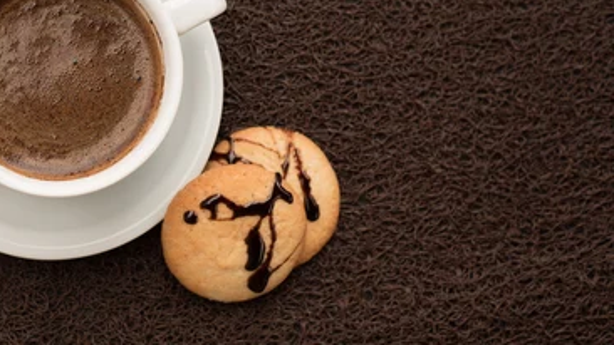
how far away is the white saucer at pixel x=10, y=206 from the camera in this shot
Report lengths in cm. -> Close to 69.1 cm.
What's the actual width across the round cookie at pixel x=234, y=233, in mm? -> About 61 mm.
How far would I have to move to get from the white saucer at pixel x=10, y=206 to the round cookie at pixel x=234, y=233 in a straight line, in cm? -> Roughly 9.8 cm.
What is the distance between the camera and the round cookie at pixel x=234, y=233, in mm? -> The round cookie at pixel x=234, y=233 sits about 702 mm away.
